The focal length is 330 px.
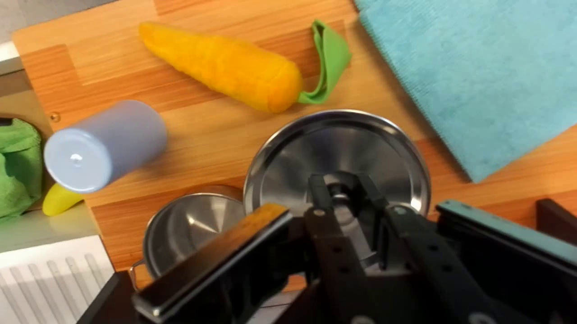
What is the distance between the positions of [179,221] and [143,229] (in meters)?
0.05

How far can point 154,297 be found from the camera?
0.272 feet

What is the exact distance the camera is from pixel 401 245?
10.3 cm

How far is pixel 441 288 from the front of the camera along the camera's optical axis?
7.8 centimetres

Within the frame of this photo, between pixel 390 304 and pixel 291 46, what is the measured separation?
0.19 metres

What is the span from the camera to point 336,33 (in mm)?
213

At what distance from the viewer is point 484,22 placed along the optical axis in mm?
189

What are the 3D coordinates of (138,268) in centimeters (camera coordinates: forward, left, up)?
(29.1, 13.1, -9.4)

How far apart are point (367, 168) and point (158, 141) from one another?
0.15 m

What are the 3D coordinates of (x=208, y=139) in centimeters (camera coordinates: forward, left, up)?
(25.0, 6.0, 1.7)

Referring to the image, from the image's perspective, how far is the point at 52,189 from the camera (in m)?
0.37

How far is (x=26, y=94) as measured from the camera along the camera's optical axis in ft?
1.12

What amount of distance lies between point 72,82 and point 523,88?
12.06 inches

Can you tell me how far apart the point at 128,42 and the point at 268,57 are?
11.0cm

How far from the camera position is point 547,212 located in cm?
23.4

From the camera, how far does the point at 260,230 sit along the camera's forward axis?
11.3 cm

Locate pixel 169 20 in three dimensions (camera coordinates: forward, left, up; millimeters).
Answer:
(228, 81, 98)

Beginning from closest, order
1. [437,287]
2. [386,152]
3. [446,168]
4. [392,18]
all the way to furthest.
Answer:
[437,287] < [386,152] < [392,18] < [446,168]

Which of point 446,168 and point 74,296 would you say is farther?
point 74,296

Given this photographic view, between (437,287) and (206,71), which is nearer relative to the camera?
(437,287)

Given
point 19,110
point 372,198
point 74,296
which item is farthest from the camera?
point 19,110

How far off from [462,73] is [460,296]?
163 millimetres

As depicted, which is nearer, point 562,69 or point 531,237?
point 531,237
